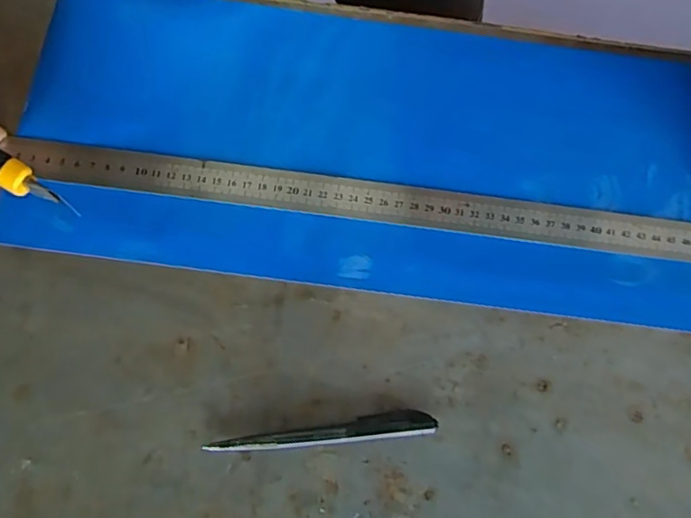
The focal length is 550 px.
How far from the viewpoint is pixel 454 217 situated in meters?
0.361

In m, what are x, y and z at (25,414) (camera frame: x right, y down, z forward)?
(-0.183, 0.089, 0.303)

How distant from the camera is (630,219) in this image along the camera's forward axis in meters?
0.380

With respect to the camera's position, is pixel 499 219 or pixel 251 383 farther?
pixel 499 219

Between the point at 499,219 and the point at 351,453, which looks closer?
the point at 351,453

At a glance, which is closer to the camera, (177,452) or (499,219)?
(177,452)

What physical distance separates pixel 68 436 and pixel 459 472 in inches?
8.84

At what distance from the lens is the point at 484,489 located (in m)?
0.319

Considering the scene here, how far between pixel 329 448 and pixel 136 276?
15.5cm

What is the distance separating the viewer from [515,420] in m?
0.330

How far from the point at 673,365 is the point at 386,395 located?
17.9 cm

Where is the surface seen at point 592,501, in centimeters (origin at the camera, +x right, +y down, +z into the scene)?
(14.0, 13.8, 32.0)

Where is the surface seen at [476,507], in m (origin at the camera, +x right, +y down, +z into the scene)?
(0.074, 0.141, 0.316)

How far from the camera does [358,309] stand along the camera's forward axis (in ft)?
1.119

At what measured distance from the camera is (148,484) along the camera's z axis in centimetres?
30.0

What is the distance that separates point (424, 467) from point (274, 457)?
86 mm

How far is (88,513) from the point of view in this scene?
0.955 ft

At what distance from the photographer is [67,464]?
29.8 centimetres

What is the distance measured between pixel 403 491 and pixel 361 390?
0.197 ft

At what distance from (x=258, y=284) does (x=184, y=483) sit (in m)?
0.121

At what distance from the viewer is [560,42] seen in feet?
1.350
